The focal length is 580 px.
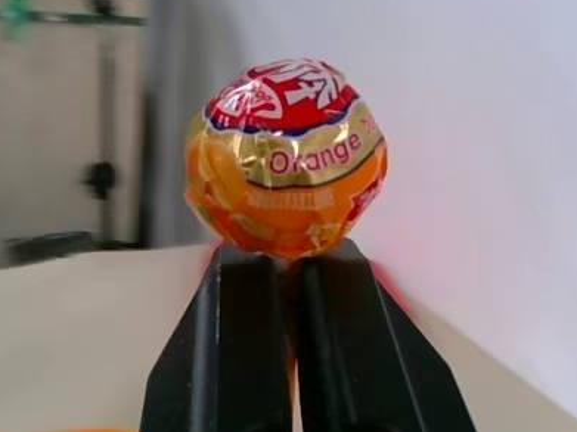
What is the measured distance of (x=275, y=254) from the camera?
0.077 m

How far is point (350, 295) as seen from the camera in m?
0.072

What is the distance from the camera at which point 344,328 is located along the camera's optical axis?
0.220ft

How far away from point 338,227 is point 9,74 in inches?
36.16

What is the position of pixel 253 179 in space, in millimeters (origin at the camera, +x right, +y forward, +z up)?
(-5, 72, 5)

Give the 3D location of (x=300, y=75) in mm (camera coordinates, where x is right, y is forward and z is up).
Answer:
(1, 78, 19)

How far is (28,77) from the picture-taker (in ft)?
2.853

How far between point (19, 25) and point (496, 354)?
798 millimetres

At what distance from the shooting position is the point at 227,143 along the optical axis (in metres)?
0.073

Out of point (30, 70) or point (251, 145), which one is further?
point (30, 70)

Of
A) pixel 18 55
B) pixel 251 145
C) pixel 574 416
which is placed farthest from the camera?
pixel 18 55

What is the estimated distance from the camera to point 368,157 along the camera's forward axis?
7.5cm

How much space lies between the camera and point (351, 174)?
74 millimetres

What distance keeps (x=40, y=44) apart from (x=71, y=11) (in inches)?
3.02

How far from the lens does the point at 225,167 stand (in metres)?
0.073

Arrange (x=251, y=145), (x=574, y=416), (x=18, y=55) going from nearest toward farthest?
(x=251, y=145)
(x=574, y=416)
(x=18, y=55)

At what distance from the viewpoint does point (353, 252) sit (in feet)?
0.262

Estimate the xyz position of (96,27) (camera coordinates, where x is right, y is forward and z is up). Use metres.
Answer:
(-0.305, 0.900, 0.300)

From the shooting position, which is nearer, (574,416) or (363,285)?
(363,285)

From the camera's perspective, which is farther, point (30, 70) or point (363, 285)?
point (30, 70)
